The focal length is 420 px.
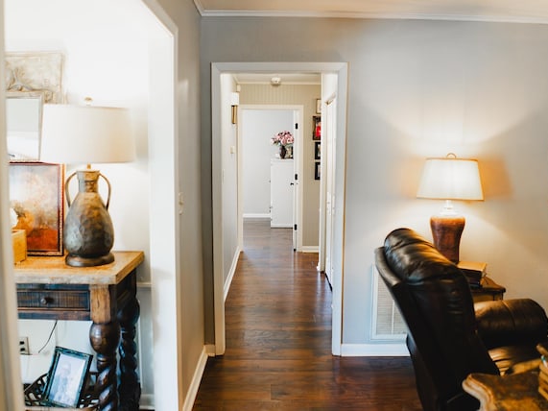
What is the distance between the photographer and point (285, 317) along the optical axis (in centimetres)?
374

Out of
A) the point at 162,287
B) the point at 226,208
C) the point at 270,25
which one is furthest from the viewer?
the point at 226,208

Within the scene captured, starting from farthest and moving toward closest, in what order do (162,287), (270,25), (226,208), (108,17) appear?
(226,208) → (270,25) → (162,287) → (108,17)

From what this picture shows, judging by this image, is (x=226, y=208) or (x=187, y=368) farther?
(x=226, y=208)

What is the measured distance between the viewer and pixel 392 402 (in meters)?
2.48

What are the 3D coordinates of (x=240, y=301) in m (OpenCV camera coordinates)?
(-0.33, 0.94, 4.13)

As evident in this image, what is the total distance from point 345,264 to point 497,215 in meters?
1.15

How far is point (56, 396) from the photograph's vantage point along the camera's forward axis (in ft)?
6.75

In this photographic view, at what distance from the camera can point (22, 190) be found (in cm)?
203

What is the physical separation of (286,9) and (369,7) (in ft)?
1.78

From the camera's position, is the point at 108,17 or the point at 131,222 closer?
the point at 108,17

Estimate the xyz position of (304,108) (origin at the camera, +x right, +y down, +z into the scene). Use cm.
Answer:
(45, -141, 609)

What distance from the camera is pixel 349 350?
3067 millimetres

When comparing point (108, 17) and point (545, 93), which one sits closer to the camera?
point (108, 17)

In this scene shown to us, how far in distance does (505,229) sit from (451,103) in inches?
39.3

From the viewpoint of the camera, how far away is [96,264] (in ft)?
6.06

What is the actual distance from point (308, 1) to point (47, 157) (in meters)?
1.80

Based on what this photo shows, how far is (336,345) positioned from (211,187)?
4.82 feet

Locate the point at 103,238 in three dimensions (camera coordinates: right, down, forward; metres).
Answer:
(-0.75, 0.15, 1.84)

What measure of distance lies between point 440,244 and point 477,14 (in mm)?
1563

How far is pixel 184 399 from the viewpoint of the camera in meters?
2.30

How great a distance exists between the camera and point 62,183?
80.4 inches

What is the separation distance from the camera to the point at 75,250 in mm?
1811
